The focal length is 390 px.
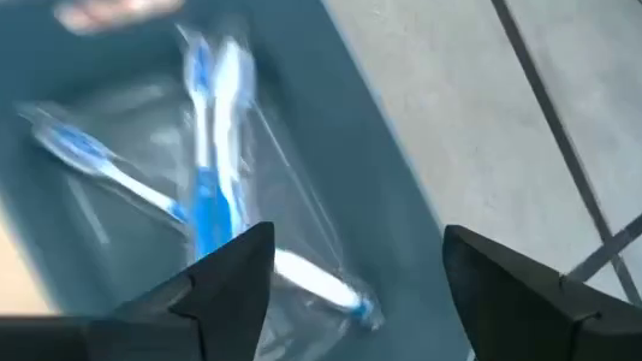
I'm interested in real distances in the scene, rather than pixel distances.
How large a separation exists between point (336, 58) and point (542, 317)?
13.4 centimetres

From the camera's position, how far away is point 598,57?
1562mm

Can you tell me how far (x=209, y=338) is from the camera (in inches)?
2.43

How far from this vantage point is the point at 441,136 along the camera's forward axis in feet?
4.097

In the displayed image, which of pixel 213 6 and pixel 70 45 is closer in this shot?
pixel 70 45

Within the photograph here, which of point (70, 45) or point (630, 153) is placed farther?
point (630, 153)

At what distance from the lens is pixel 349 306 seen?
0.211m

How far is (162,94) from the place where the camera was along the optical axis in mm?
200

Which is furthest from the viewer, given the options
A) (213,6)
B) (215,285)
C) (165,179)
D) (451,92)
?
(451,92)

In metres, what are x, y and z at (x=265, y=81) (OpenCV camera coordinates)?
(-0.031, -0.056, 0.218)

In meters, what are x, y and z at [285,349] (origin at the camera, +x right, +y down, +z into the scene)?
(-0.019, 0.089, 0.206)

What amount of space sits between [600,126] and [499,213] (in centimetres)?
63.6

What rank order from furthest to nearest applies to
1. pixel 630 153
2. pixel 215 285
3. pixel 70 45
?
pixel 630 153 > pixel 70 45 > pixel 215 285

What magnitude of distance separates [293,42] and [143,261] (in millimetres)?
128

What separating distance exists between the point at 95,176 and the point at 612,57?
6.578ft

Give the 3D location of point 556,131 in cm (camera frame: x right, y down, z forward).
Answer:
(87.5, -18.1, 143.1)

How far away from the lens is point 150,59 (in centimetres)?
18.4

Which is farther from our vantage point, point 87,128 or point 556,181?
point 556,181

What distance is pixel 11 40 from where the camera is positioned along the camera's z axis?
127mm

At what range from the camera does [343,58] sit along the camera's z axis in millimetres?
168

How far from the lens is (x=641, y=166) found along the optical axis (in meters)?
1.538

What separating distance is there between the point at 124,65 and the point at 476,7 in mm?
1538

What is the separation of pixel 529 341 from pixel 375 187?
0.122 meters
